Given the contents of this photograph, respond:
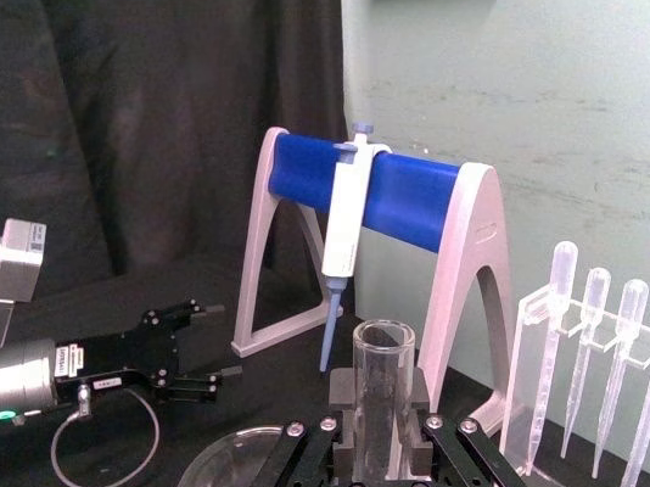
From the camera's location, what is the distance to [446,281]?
36.0 cm

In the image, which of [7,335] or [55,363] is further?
[7,335]

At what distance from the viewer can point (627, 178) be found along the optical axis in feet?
2.06

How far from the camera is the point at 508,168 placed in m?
0.76

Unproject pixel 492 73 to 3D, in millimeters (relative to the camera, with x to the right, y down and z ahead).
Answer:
(262, -266, 734)

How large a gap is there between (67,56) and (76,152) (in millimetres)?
138

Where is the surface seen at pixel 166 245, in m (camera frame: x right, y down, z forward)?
(-0.287, 0.003, 0.877)

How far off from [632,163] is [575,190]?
0.282ft

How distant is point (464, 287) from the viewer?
1.198ft

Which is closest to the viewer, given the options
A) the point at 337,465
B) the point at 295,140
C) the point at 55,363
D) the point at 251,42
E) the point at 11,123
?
the point at 337,465

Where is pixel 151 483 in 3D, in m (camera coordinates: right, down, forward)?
(-0.157, 0.218, 0.440)

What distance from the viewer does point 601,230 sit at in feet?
2.23

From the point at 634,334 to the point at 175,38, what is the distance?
2.460ft

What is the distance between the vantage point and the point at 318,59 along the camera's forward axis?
2.898ft

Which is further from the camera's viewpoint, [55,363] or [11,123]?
[11,123]

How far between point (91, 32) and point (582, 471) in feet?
2.67

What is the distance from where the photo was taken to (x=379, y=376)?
136mm

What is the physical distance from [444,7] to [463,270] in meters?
0.58

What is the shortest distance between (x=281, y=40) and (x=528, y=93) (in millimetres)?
434

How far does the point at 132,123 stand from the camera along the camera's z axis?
773 millimetres

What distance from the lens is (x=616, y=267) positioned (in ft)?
2.23

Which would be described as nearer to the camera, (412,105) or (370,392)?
(370,392)

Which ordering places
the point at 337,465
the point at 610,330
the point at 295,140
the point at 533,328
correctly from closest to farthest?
the point at 337,465
the point at 610,330
the point at 533,328
the point at 295,140
